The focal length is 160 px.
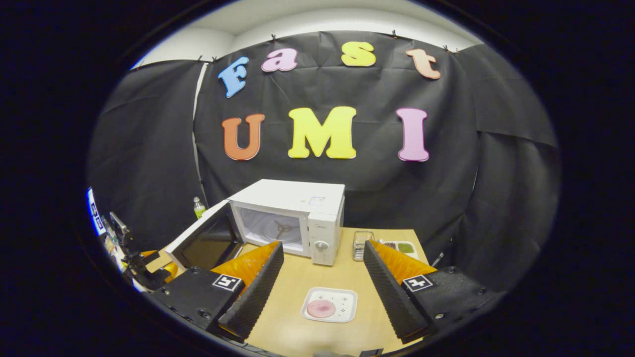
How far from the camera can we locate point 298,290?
0.394 metres

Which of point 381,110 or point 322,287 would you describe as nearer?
point 322,287

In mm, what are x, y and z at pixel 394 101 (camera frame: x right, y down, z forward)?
(386, -465, 643)

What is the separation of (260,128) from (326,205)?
60.8 centimetres

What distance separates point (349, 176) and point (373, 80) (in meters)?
0.607

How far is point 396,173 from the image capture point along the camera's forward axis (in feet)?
2.437

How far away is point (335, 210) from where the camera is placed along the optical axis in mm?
483

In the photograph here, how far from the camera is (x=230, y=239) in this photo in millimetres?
519

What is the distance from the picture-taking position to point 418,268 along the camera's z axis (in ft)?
0.255

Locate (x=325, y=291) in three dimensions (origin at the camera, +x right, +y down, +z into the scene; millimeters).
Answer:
(21, 390, 392)

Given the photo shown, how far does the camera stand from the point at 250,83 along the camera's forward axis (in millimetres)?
712

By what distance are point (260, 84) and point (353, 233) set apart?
1071mm

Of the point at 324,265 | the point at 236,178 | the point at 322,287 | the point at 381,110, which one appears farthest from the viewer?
the point at 236,178

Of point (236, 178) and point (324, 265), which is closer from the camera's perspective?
point (324, 265)

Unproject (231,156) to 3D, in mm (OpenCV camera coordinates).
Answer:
(-512, -176, 830)

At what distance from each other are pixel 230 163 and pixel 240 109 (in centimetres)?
37.4

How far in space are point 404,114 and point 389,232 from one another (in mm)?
673

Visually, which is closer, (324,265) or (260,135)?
(324,265)

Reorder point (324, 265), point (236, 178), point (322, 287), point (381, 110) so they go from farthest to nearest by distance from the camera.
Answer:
point (236, 178) > point (381, 110) > point (324, 265) > point (322, 287)

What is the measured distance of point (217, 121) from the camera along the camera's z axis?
0.741 metres

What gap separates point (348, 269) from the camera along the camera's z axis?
0.486 m

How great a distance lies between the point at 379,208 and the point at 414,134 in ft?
1.597

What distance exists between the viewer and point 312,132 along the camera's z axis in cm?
78.4
